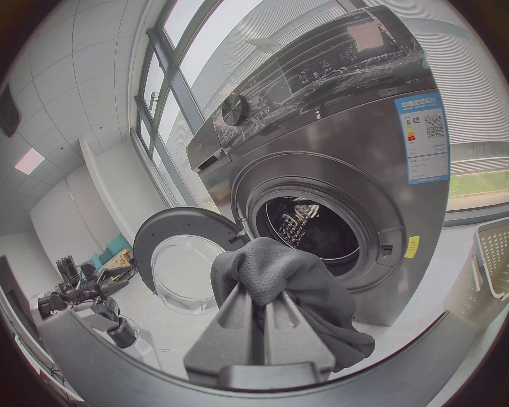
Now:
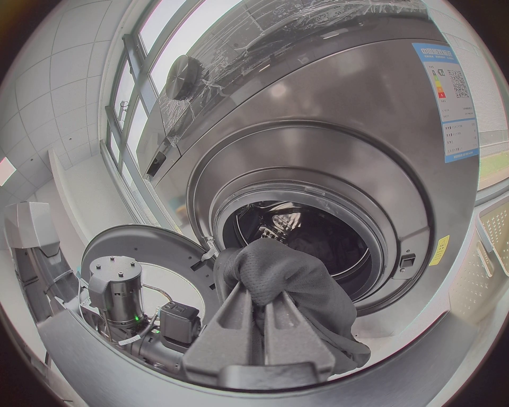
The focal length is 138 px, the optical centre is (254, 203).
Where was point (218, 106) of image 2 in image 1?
[261, 136]
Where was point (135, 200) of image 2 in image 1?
[165, 183]
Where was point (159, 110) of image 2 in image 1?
[212, 125]
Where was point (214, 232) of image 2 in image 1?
[249, 215]
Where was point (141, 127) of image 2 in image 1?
[173, 116]
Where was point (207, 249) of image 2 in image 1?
[242, 227]
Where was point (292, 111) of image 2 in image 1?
[308, 146]
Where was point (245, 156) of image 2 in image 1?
[277, 168]
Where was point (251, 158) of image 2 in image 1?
[282, 169]
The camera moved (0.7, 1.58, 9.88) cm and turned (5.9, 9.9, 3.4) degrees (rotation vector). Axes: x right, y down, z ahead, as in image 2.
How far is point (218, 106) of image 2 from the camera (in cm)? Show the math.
Match in image 1: (261, 136)
Lens distortion: too large to triangulate
Depth by eye ~ 13.0 cm
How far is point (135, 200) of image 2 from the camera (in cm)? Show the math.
Match in image 1: (165, 183)
Lens distortion: too large to triangulate
Depth by eye ~ 259.5 cm
